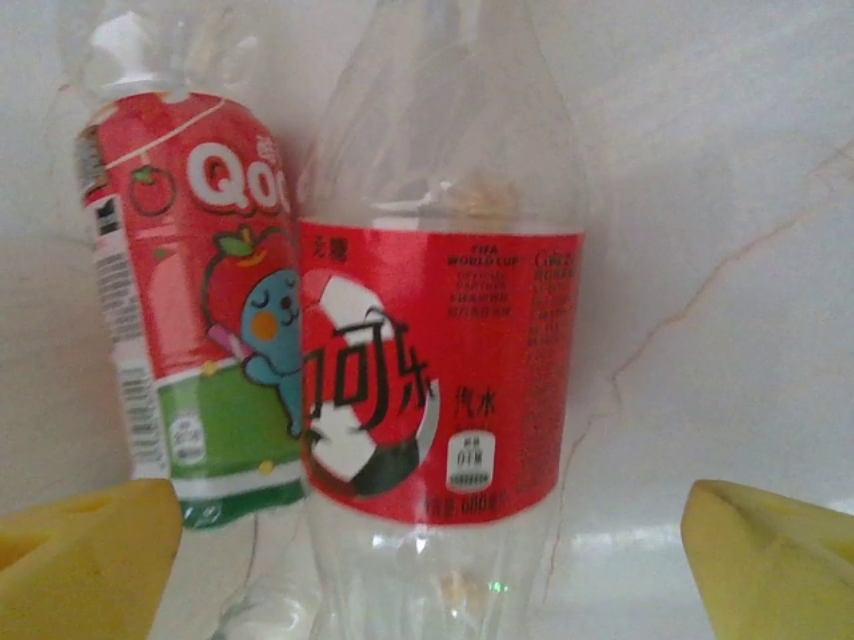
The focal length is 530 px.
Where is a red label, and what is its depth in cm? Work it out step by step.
Position in the image: (437, 334)
Endpoints: (427, 521), (441, 234)
Size in the image = √((441 - 427)² + (521 - 234)²) = 287 px
Physical size ≈ 6.2 cm
Distance = focal length · physical size / size in the image = 530 · 6.2 / 287 = 11.4 cm
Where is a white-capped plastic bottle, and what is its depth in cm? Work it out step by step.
Position in the image: (443, 200)
Endpoints: (303, 320), (573, 320)
Size in the image = 573 - 303 = 270 px
Physical size ≈ 6.1 cm
Distance = focal length · physical size / size in the image = 530 · 6.1 / 270 = 12.0 cm
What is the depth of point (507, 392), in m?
0.110
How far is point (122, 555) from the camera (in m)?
0.078
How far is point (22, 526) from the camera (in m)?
0.073
